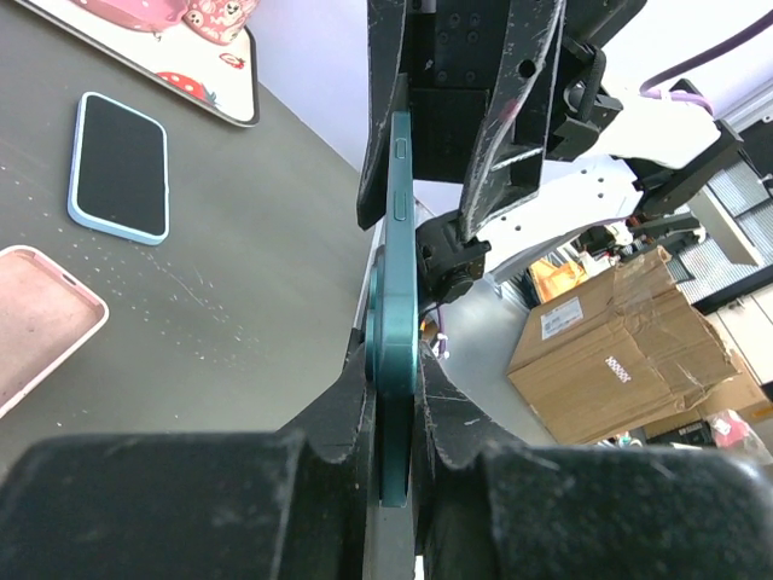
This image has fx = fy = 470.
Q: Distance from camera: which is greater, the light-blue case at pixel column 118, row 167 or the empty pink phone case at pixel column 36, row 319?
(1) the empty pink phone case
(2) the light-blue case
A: (2)
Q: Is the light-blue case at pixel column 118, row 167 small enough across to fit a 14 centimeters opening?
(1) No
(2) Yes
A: (2)
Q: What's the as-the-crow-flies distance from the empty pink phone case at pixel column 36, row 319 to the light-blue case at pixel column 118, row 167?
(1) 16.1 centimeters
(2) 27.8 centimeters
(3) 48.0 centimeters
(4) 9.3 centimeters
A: (1)
